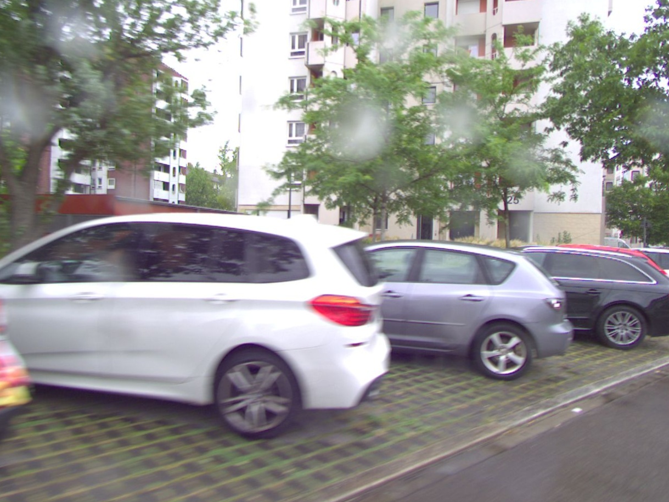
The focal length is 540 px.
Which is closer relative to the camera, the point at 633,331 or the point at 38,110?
the point at 633,331

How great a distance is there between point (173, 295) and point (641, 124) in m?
16.2

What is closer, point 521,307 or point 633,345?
point 521,307

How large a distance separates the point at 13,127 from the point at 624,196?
118ft

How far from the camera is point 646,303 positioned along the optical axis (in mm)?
8475

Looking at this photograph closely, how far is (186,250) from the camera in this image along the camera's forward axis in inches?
164

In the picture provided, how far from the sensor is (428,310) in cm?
632

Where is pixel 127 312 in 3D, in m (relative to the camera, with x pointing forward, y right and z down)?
(4.11, -1.61, 0.46)

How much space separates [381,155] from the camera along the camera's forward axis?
13469 mm

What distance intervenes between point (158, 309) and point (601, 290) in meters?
6.88

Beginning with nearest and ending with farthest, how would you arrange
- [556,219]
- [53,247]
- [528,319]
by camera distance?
[53,247] → [528,319] → [556,219]

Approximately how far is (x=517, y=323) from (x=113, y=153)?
26.5ft

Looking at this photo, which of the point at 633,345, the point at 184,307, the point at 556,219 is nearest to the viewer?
the point at 184,307

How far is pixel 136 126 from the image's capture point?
9.67 m

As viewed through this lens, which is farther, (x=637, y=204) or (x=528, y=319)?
(x=637, y=204)

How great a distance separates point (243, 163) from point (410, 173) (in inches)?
731

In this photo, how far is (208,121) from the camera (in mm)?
10034

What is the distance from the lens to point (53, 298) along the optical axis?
4.21 metres

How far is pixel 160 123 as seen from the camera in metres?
9.93

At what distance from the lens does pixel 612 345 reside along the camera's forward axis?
8.55 metres

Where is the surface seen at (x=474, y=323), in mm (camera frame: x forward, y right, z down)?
(6214, 1534, 768)

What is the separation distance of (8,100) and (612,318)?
10077mm

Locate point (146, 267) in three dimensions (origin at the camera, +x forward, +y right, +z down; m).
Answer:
(4.47, -1.58, 0.14)
